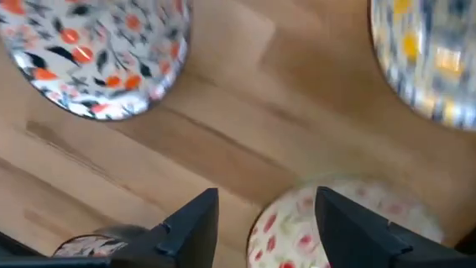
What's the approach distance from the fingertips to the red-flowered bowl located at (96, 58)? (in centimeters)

10.6 centimeters along the approach axis.

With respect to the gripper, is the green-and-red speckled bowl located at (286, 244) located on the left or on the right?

Pretty sure it's right.

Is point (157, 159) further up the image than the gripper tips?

Yes.

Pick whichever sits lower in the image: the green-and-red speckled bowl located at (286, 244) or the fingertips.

In the image, the green-and-red speckled bowl located at (286, 244) appears lower than the fingertips.

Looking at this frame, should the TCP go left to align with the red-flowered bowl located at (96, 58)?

Yes

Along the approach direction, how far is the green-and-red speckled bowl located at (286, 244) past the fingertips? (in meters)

It's 0.098 meters.

